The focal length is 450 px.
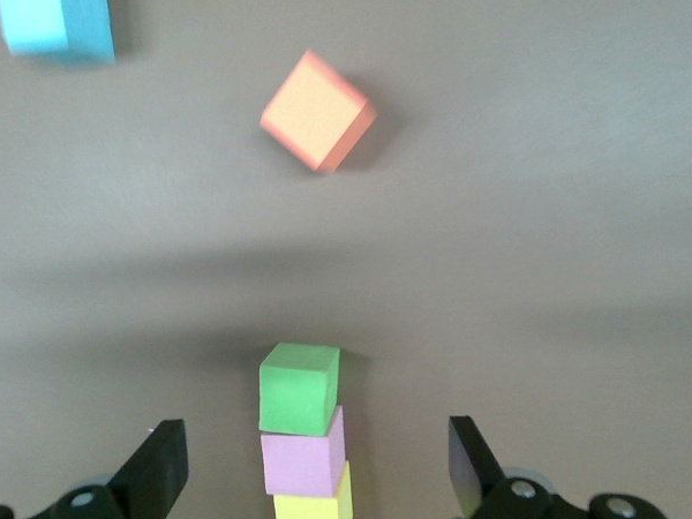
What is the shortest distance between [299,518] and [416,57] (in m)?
0.411

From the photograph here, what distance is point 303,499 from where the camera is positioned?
385 millimetres

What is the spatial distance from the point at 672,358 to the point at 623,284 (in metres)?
0.077

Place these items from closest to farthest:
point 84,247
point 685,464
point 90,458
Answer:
point 685,464 < point 84,247 < point 90,458

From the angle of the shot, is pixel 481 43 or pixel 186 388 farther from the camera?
pixel 186 388

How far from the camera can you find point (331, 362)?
1.278ft

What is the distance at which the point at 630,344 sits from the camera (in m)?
0.376

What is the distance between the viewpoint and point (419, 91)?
0.376 m

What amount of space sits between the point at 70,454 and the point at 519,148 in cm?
56.6

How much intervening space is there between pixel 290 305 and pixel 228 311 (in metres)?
0.063

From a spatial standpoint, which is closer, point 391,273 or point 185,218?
point 391,273

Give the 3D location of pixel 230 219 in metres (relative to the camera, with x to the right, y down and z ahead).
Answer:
(-0.109, -0.037, 0.422)

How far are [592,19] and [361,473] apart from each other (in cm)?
44.9

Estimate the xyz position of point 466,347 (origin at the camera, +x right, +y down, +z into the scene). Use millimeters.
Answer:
(109, 80, 402)

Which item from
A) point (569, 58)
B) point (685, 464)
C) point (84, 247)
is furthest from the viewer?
point (84, 247)

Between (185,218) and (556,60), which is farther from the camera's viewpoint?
(185,218)

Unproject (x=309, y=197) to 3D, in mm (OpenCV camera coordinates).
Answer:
(-33, -56, 406)

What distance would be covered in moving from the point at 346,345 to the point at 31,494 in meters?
0.426

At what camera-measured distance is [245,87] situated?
400mm

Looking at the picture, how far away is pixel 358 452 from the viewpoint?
0.438m

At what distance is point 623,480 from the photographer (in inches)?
15.60

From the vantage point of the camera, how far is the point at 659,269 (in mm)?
364

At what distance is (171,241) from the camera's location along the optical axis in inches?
17.16
